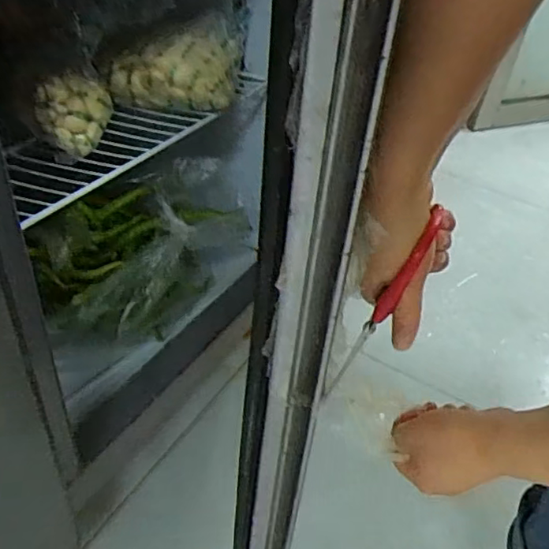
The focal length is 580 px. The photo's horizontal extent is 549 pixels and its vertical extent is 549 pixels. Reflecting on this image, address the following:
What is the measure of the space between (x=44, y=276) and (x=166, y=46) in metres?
0.339

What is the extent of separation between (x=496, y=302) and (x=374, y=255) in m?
1.027

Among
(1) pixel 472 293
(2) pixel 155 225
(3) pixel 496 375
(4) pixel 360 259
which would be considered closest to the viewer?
(4) pixel 360 259

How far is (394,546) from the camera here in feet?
2.744

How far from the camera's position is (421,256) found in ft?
1.203

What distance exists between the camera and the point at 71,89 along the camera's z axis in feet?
2.135

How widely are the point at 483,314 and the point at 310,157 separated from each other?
107.7cm

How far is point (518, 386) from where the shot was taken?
1111mm

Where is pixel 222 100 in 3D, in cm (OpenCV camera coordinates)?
(-6.4, -21.3, 70.9)

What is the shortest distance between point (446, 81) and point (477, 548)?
0.746 meters

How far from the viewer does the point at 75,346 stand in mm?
808

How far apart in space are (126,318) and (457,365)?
27.21 inches

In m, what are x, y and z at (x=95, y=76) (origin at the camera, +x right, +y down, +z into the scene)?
(-0.214, -0.235, 0.690)

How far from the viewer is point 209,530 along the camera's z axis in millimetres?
831

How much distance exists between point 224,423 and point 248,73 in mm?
558

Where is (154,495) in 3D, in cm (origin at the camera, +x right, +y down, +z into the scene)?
(-17.6, 32.4, 85.0)

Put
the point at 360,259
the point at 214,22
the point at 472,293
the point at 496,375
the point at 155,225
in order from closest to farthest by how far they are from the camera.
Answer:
the point at 360,259, the point at 214,22, the point at 155,225, the point at 496,375, the point at 472,293

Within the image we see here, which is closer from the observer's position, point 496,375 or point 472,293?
point 496,375

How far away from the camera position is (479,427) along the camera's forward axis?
0.367 m

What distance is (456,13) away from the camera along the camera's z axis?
294mm

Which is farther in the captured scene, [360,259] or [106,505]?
[106,505]

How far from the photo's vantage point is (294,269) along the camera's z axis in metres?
0.335
